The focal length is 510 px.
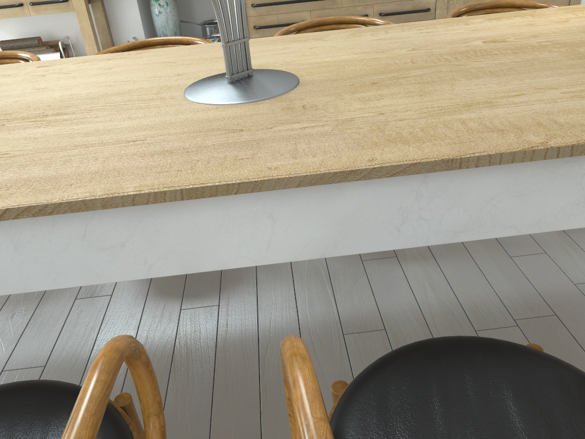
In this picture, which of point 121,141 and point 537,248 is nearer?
point 121,141

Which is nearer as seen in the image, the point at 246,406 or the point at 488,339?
the point at 488,339

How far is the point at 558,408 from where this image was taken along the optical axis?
2.35 feet

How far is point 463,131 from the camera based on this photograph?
825 millimetres

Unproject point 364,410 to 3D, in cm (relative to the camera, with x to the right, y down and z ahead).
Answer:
(11, 30, 74)

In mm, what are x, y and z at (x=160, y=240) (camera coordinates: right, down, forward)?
(-217, 59, 829)

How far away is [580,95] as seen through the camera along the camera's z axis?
92 centimetres

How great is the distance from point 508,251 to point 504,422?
4.12 ft

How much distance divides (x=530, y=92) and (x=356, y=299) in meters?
0.93

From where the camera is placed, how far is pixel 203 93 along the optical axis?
1107 millimetres

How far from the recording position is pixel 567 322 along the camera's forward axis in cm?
152

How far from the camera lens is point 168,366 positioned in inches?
59.2

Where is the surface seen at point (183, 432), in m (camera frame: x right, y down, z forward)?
(-0.28, 0.59, 1.30)

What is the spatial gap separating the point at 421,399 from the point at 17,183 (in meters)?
0.70

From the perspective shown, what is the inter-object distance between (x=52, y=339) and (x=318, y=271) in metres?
0.92

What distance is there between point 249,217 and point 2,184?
1.28 feet

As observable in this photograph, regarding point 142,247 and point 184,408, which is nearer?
point 142,247

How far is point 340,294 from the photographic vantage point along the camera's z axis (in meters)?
1.72

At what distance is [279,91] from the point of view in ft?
3.56

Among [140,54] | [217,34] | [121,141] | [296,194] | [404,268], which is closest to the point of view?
[296,194]

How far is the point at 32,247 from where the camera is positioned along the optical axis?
2.68 ft

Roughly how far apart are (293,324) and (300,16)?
289 cm

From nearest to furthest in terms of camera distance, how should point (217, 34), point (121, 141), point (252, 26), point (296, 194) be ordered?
point (296, 194)
point (121, 141)
point (252, 26)
point (217, 34)
